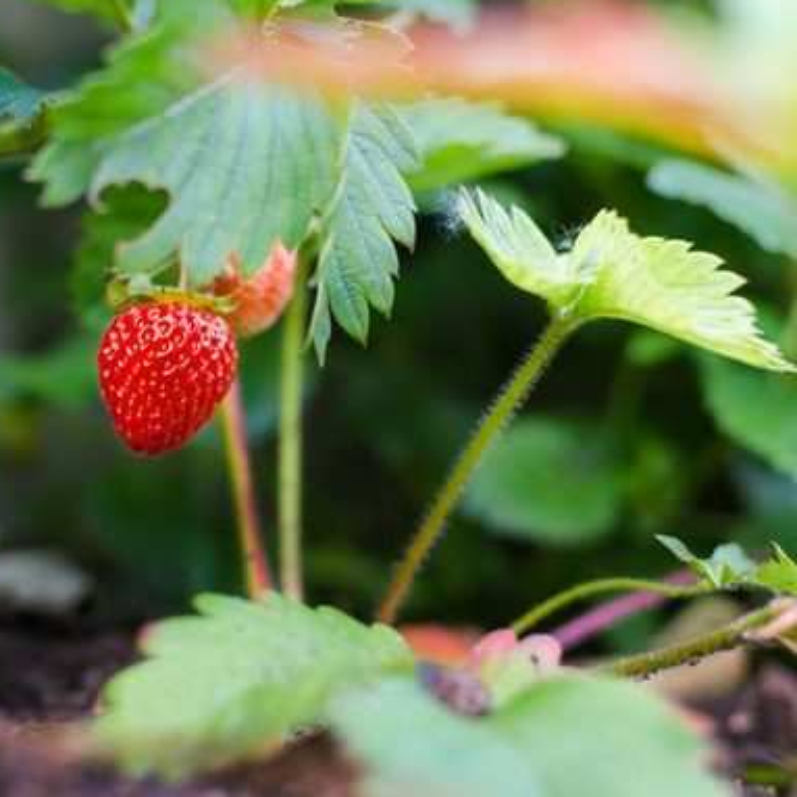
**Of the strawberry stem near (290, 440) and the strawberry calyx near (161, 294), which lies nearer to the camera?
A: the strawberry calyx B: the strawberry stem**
A

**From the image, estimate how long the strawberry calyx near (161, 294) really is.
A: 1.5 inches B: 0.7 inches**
B

